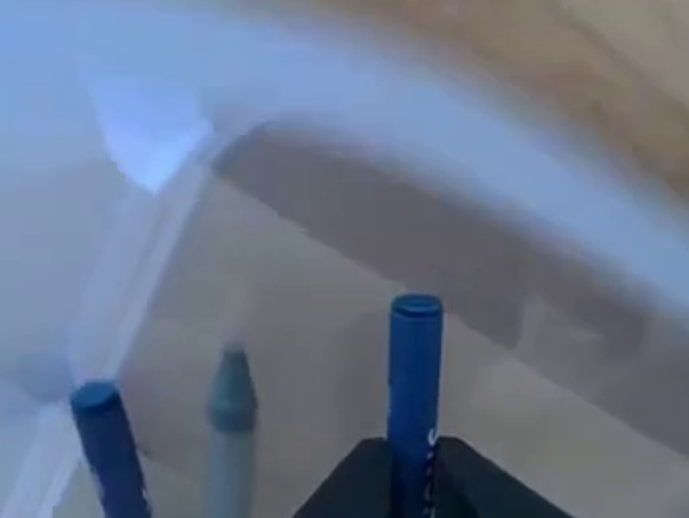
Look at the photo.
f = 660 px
In its own frame, the gripper should go toward the blue crayon at (411, 426) by 0.002m left and 0.013m up.
From the fingertips, the distance to the grey crayon at (226, 444) comes to 0.035m.
